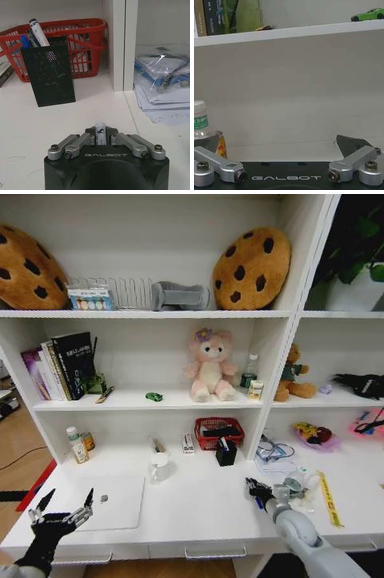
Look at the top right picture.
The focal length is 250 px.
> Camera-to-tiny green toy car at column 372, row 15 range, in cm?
52.9 centimeters
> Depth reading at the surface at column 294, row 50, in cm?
73.3 centimeters
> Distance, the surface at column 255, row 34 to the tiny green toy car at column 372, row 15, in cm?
24.7 centimeters
